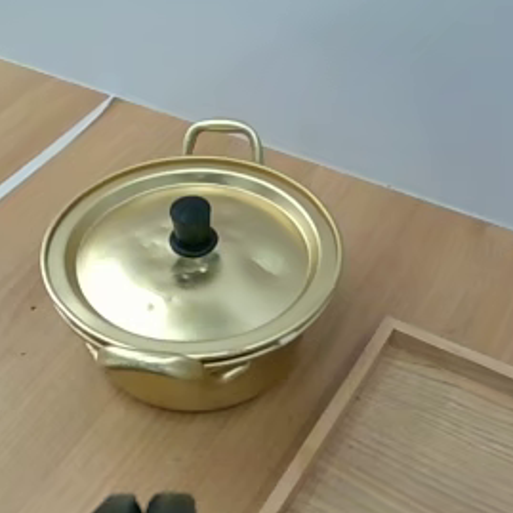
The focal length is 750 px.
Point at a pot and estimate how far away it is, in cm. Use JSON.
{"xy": [193, 266], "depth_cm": 41.1}
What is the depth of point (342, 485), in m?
0.393
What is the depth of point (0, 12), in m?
0.676
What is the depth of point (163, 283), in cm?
40.3
